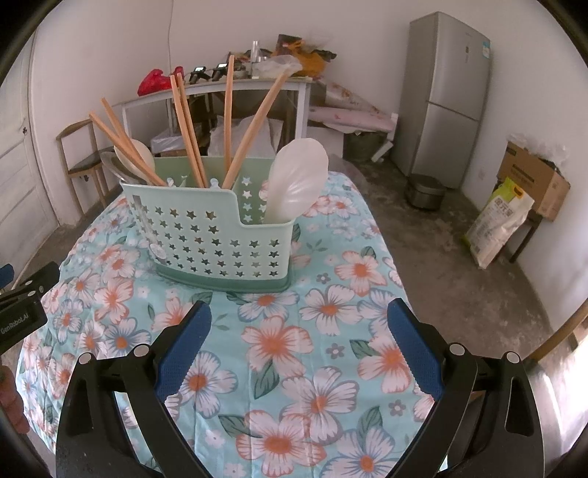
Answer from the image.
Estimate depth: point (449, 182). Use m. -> 1.73m
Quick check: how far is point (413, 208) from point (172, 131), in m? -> 1.81m
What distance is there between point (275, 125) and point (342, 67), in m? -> 0.99m
